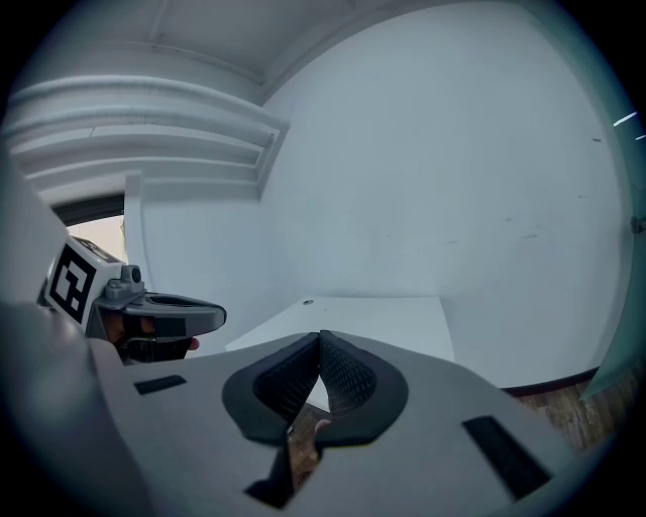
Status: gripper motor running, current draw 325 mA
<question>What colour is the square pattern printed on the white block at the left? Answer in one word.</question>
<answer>Black</answer>
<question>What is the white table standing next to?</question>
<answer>The white table is next to a plain white wall.</answer>
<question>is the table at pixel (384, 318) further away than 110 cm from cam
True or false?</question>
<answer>false</answer>
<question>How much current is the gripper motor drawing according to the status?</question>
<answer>325 mA</answer>
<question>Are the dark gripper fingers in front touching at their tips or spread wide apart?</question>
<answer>The dark fingers are closed, with their tips touching.</answer>
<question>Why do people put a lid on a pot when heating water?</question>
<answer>A lid keeps the heat in, so the water boils faster.</answer>
